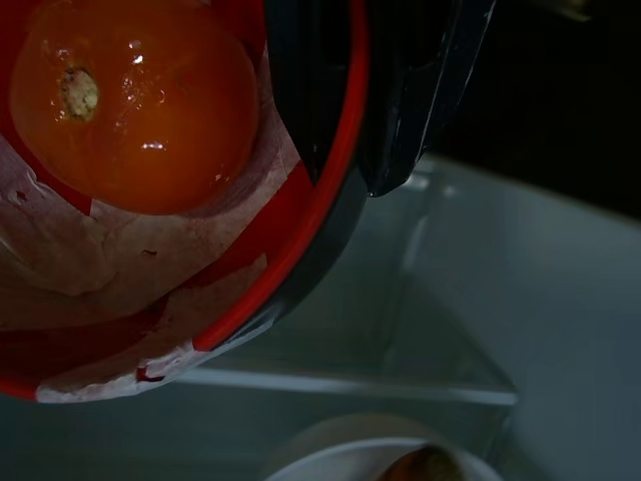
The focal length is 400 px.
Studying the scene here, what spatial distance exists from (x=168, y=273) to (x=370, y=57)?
10.4 centimetres

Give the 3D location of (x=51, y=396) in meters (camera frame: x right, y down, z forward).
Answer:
(-0.049, 0.027, 0.072)

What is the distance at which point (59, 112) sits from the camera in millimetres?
94

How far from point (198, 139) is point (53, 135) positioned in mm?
38

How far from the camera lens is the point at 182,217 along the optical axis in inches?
5.35

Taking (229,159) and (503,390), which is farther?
(503,390)

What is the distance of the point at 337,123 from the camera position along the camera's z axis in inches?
2.68

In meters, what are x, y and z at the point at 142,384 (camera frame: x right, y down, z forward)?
(-0.033, 0.025, 0.074)

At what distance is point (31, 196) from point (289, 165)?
0.091 meters

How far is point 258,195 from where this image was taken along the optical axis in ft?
0.423

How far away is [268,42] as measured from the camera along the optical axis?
0.063 metres

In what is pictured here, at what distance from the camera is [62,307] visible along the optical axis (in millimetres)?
126

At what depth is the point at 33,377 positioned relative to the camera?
0.256ft

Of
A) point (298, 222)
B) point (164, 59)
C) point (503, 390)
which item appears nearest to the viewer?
point (298, 222)

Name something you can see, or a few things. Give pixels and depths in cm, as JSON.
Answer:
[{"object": "orange tomato", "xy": [129, 100], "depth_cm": 8.8}, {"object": "red-rimmed black bowl", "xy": [300, 241], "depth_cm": 6.4}]

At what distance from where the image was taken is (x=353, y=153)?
6.4 centimetres
